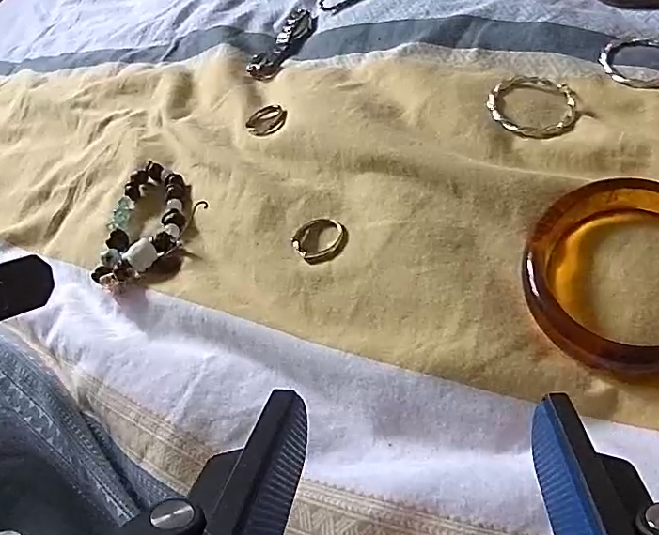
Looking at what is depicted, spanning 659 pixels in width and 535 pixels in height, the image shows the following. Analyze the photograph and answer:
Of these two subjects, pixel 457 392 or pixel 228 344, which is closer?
pixel 457 392

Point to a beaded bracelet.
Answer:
(144, 234)

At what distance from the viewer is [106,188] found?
1.045ft

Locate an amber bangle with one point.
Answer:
(635, 275)

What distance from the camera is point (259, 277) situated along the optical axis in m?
0.229

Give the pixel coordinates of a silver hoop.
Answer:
(642, 61)

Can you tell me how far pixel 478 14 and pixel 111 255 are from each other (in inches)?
8.86

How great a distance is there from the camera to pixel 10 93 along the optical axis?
49.2cm

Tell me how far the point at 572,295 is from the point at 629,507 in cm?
11.7

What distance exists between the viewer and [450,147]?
0.769 feet

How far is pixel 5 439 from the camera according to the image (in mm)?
206

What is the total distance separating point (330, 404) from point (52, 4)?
27.79 inches

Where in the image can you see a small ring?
(319, 239)

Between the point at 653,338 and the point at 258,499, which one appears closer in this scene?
the point at 258,499

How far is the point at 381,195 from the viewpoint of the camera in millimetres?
230

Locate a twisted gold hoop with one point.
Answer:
(533, 107)

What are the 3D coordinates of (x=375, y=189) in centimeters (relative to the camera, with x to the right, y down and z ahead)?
(1.8, -3.2, 23.3)

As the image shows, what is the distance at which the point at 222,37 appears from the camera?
14.72 inches

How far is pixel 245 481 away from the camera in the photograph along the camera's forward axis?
0.286 ft

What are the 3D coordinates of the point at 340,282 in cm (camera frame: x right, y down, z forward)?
(0.4, 0.5, 21.2)

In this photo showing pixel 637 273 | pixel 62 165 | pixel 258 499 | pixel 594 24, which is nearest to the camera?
pixel 258 499

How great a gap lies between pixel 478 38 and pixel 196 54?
7.83 inches
